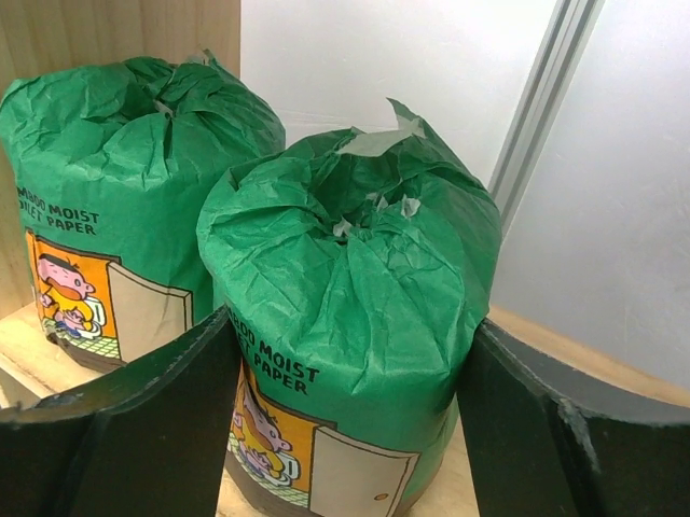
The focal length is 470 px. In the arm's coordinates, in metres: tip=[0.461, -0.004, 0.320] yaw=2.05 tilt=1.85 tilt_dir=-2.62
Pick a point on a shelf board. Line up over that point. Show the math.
Shelf board: at (15, 350)
Spot straight below the gripper: (347, 313)
Gap right in the picture ≈ -0.151 m
Gap up in the picture ≈ 0.047 m, ignoring height (the point only appears below the landing spot because of the viewpoint)
Picture right, in the arm's axes = (cos(yaw), sin(yaw)) = (cos(2.05), sin(2.05)) = (-0.461, 0.887)
Picture up, in the arm's axes = (-sin(yaw), cos(yaw)) = (-0.887, -0.461)
Move = gap right × picture right + gap up × picture up = -0.151 × (-0.461, 0.887) + 0.047 × (-0.887, -0.461) = (0.028, -0.156) m
New position = tip + move = (0.461, -0.004) + (0.028, -0.156) = (0.489, -0.160) m
Length of the move = √(0.028² + (-0.156)²) = 0.158 m
Lined up already (within 0.02 m)? 0.158 ≥ 0.02, so no
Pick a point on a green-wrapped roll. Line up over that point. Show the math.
Green-wrapped roll: at (349, 259)
Spot straight below the gripper: (347, 313)
Gap right in the picture ≈ -0.003 m
Gap up in the picture ≈ -0.011 m, ignoring height (the point only appears above the landing spot because of the viewpoint)
Picture right, in the arm's axes = (cos(yaw), sin(yaw)) = (cos(2.05), sin(2.05)) = (-0.461, 0.887)
Picture up, in the arm's axes = (-sin(yaw), cos(yaw)) = (-0.887, -0.461)
Move = gap right × picture right + gap up × picture up = -0.003 × (-0.461, 0.887) + (-0.011) × (-0.887, -0.461) = (0.011, 0.002) m
New position = tip + move = (0.461, -0.004) + (0.011, 0.002) = (0.472, -0.002) m
Length of the move = √(0.011² + 0.002²) = 0.011 m
Lined up already (within 0.02 m)? 0.011 < 0.02, so yes
